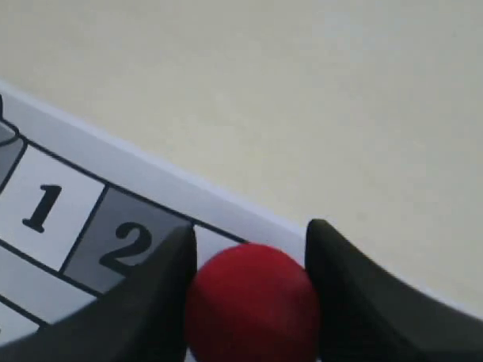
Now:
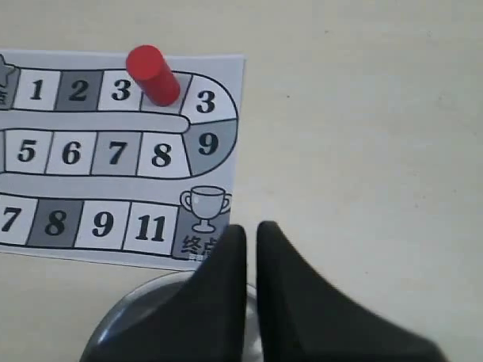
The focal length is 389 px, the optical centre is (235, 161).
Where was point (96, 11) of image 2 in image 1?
[219, 75]
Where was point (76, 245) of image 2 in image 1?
out of view
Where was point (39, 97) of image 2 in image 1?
[38, 226]
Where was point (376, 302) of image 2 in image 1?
out of view
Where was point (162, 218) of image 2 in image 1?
out of view
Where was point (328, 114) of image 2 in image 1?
out of view
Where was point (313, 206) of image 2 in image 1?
out of view
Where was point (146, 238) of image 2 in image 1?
out of view
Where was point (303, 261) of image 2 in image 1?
on the gripper
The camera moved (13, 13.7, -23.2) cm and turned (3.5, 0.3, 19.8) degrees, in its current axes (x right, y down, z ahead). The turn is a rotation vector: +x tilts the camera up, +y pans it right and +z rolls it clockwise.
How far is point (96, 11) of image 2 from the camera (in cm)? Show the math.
Match in image 1: (219, 75)
Lens distortion: small
Corrected for the turn = (219, 75) rotated by (-3.5, -0.3, -19.8) degrees = (193, 110)
Shift in y = 110 - 11 = 99 px
Pixels from centre = 110 - 161 = -51 px
Depth = (focal length · move down - pixels from centre · move ahead) / shift = (389 · 13.7 - (-51) · (-23.2)) / 99 = (5329.3 - 1183.2) / 99 = 4146.1 / 99 = 41.9 cm
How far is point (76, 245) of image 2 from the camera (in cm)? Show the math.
Match in image 1: out of view, so can't triangulate
Depth by eye ≈ 36.2 cm
